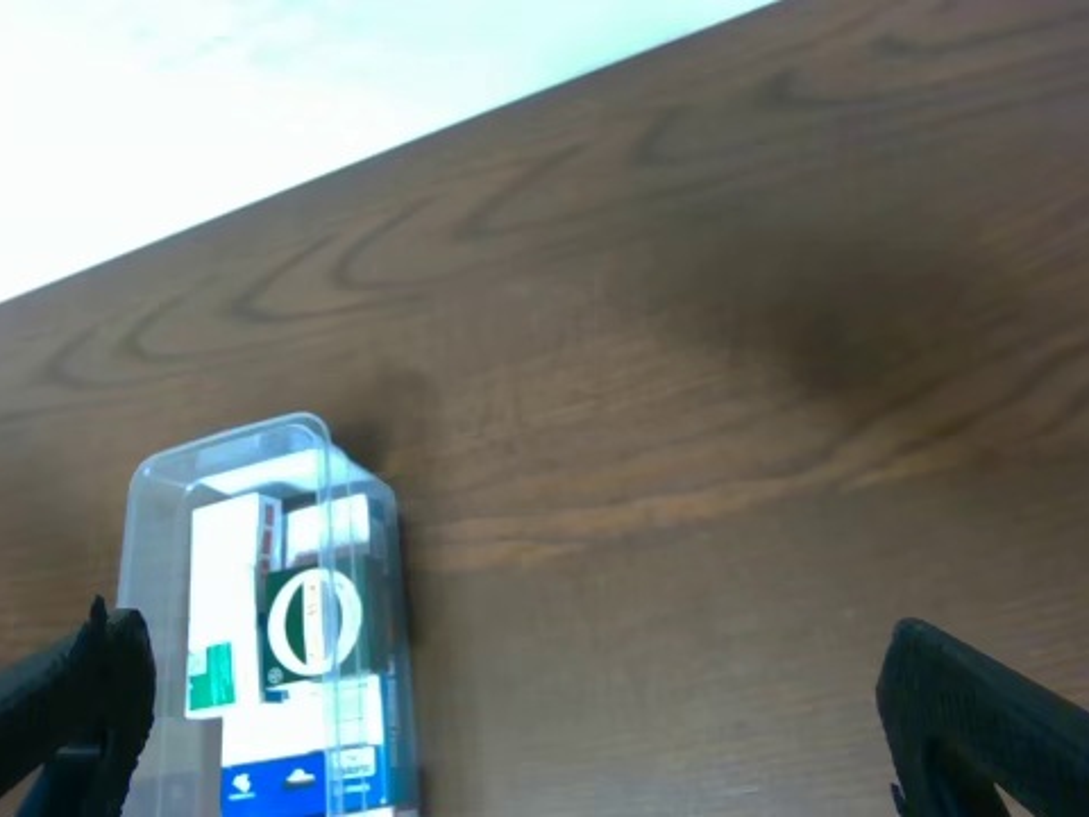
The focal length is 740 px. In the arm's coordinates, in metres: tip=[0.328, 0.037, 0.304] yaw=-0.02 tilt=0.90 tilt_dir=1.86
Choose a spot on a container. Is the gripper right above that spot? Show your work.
Container: pixel (332, 681)
Going straight down, the gripper lands at: (743, 714)
Gap right in the picture ≈ -0.203 m
Gap up in the picture ≈ 0.014 m
Picture right, in the arm's axes = (cos(yaw), sin(yaw)) = (cos(-0.02), sin(-0.02)) = (1.000, -0.020)
Picture up, in the arm's axes = (-sin(yaw), cos(yaw)) = (0.020, 1.000)
Move = gap right * picture right + gap up * picture up = -0.203 * (1.000, -0.020) + 0.014 * (0.020, 1.000) = (-0.203, 0.018) m
New position = tip + move = (0.328, 0.037) + (-0.203, 0.018) = (0.125, 0.055) m
Length of the move = sqrt((-0.203)^2 + 0.018^2) = 0.204 m
Lined up (within 0.02 m)? 0.204 >= 0.02, so no
